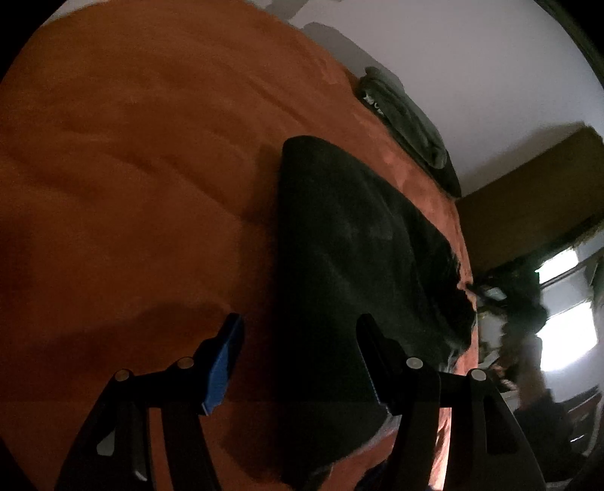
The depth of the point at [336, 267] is 18 centimetres.
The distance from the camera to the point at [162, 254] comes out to 14 centimetres.
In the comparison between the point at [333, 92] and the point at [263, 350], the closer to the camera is the point at [263, 350].
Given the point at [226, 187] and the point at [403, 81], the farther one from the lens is the point at [403, 81].
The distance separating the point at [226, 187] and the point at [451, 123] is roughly 125 centimetres.
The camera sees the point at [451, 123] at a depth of 87 centimetres.
